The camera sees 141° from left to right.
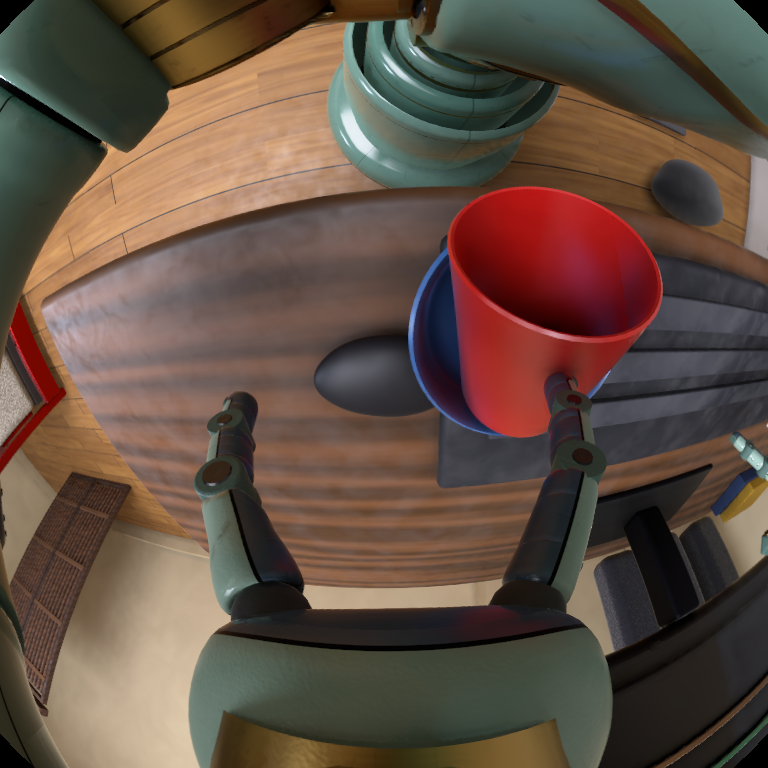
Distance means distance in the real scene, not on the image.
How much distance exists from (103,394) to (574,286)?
17.80 inches

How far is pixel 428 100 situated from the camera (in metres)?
0.259

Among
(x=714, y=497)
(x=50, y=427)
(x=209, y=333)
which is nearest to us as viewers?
(x=209, y=333)

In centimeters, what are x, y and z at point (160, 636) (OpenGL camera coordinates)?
(-175.3, -198.0, -142.3)

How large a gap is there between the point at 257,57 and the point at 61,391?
1.982 metres

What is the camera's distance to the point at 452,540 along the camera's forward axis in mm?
405

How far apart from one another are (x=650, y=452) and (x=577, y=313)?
0.946 ft

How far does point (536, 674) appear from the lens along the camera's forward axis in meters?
0.018

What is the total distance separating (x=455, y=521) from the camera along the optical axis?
37.2 centimetres

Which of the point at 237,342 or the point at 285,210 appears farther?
the point at 237,342

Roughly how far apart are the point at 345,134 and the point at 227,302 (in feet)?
1.924

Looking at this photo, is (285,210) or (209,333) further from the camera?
(209,333)

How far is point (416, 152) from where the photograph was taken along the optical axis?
41.1cm

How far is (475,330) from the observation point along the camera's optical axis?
0.098 m

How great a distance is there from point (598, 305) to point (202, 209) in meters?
1.057

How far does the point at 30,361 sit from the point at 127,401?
1.778 meters

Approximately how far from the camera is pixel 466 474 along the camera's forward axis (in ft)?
0.938

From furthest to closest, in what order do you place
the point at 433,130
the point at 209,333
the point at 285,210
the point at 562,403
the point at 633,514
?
the point at 633,514
the point at 433,130
the point at 209,333
the point at 285,210
the point at 562,403

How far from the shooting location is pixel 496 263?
13.4 cm

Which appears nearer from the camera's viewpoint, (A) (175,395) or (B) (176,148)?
(A) (175,395)

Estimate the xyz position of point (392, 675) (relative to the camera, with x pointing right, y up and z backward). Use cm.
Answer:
(0.1, -2.7, -2.0)

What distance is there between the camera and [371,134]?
1.406 feet

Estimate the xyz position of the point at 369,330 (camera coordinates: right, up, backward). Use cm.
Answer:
(-1.0, 3.8, -22.2)
